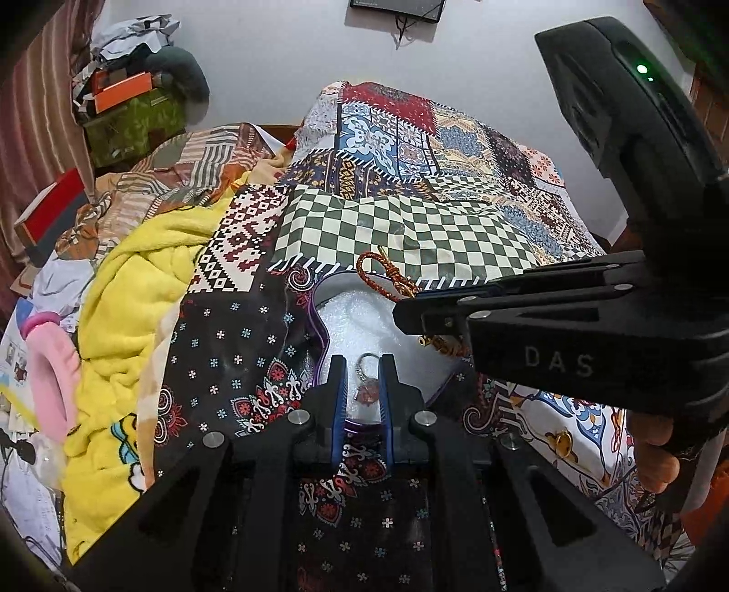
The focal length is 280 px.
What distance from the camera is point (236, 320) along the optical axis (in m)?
0.177

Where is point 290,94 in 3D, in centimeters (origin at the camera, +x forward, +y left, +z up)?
(111.1, 37.6, 99.5)

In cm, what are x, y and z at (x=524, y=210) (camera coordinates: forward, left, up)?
(38.1, -25.2, 13.2)

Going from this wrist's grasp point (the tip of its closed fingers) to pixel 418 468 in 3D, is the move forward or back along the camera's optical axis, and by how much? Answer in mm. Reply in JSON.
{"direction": "back", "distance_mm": 66}

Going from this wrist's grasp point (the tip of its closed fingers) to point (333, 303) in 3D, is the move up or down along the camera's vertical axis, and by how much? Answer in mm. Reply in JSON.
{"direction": "up", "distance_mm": 28}

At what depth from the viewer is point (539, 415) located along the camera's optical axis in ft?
0.551

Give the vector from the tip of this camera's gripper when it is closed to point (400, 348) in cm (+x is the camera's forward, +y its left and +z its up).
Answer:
(3.5, -2.1, 0.2)

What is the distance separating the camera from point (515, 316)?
72mm

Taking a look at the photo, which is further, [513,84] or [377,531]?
[513,84]

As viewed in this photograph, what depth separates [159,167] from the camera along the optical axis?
0.620 metres

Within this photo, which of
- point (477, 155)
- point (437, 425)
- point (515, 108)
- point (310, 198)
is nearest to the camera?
point (437, 425)

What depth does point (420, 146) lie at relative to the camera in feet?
1.762

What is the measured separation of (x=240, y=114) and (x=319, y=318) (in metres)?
1.536

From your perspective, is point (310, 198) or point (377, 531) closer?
point (377, 531)

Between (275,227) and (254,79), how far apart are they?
1.357m

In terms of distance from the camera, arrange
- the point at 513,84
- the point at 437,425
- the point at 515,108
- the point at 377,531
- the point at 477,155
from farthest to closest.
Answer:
the point at 515,108 → the point at 513,84 → the point at 477,155 → the point at 377,531 → the point at 437,425

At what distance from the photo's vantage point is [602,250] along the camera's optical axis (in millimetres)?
489

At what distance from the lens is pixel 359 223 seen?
241mm

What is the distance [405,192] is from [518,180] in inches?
14.41

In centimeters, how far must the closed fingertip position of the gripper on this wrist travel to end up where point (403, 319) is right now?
3.0

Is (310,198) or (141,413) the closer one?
(141,413)

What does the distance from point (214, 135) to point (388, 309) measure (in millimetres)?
887

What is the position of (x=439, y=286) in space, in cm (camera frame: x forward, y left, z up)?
(23.1, -6.3, 0.6)

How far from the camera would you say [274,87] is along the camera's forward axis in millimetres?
1066

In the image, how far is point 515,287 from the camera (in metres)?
0.125

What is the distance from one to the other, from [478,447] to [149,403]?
21.4cm

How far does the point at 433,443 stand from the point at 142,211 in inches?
25.78
